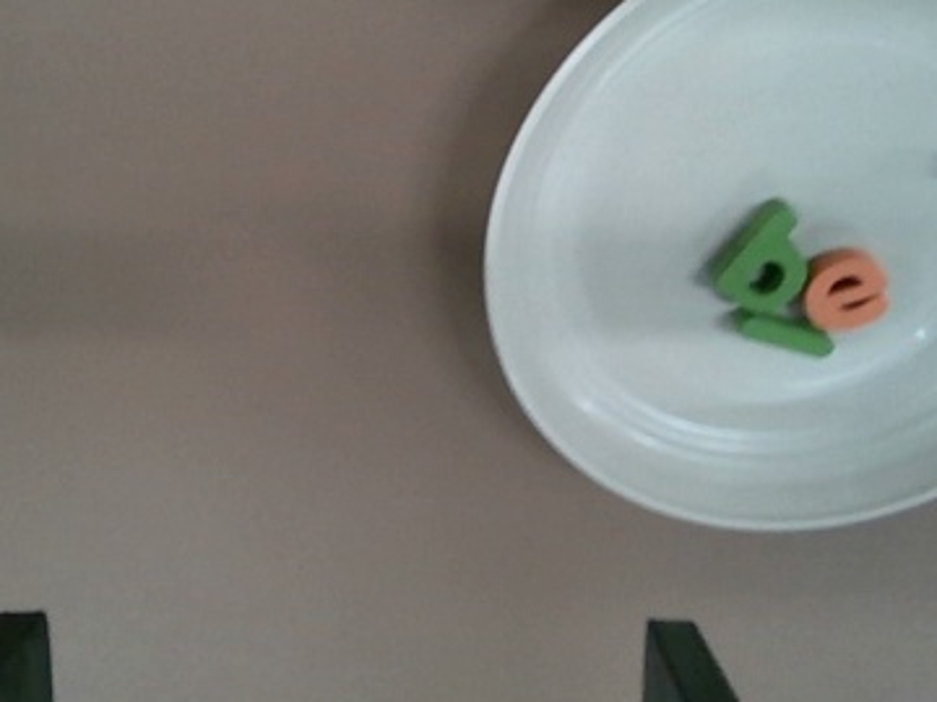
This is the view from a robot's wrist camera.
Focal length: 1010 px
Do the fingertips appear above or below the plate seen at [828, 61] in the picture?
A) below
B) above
A
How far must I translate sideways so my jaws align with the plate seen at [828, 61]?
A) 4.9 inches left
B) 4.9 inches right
B
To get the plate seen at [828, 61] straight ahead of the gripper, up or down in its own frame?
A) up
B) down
A
